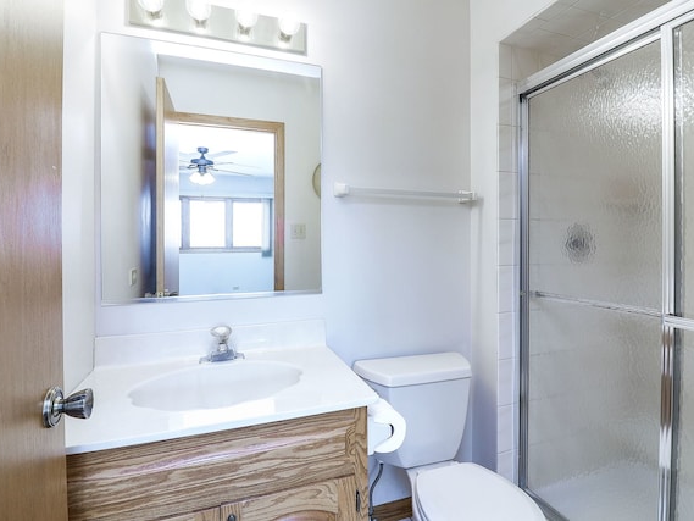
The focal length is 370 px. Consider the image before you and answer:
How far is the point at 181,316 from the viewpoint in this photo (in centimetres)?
132

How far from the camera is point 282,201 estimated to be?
146 centimetres

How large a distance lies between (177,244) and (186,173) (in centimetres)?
26

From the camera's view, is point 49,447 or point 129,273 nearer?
point 49,447

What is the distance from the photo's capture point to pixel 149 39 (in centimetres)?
130

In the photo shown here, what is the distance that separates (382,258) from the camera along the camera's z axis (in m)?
1.57

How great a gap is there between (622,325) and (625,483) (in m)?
0.59

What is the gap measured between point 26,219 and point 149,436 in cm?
49

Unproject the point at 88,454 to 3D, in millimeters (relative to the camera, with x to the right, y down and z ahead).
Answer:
(-531, 398, 775)

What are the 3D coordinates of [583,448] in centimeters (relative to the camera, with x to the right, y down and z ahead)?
(97, 77, 149)

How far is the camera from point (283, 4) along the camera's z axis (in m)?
1.43

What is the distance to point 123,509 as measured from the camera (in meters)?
0.80

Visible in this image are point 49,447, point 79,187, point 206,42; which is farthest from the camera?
point 206,42

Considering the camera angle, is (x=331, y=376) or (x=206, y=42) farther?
(x=206, y=42)

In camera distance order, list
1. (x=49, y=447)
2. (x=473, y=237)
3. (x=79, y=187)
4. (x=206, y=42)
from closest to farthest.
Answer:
1. (x=49, y=447)
2. (x=79, y=187)
3. (x=206, y=42)
4. (x=473, y=237)

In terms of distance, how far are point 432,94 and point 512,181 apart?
0.53 metres

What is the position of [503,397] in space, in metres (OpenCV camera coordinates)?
(0.68, 0.60, 1.61)

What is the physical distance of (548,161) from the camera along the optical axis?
157cm

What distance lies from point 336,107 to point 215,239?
71cm

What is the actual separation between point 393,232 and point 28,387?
1.26 metres

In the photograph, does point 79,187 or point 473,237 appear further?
point 473,237

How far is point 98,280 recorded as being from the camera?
4.05 ft

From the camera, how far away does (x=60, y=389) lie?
2.24 feet
